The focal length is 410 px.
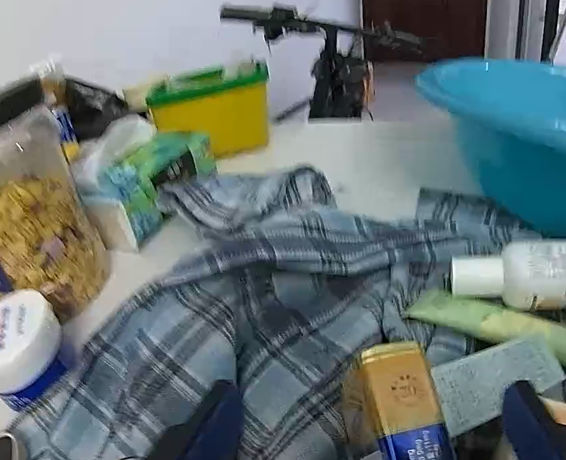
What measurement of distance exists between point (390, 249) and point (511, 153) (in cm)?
10.7

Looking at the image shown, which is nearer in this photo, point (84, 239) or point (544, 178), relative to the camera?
point (544, 178)

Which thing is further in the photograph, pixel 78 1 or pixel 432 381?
pixel 78 1

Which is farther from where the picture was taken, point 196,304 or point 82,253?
point 82,253

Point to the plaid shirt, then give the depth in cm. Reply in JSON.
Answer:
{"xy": [252, 305], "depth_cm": 22.8}

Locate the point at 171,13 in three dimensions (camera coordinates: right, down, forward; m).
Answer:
(-0.294, -0.524, 0.880)

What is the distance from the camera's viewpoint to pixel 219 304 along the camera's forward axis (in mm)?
209

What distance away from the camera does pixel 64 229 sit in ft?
0.875

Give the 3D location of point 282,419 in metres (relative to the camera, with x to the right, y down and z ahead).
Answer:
(-0.003, 0.081, 0.164)

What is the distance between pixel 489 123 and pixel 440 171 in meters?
0.161

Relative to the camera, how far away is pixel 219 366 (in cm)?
18.4

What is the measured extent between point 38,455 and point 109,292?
143 mm

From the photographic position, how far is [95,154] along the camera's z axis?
0.317 metres

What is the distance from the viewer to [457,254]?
0.249 m

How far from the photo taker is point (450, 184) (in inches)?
13.95

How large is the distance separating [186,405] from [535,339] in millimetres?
162

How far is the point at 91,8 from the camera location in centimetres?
62.6

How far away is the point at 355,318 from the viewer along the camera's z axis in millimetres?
209
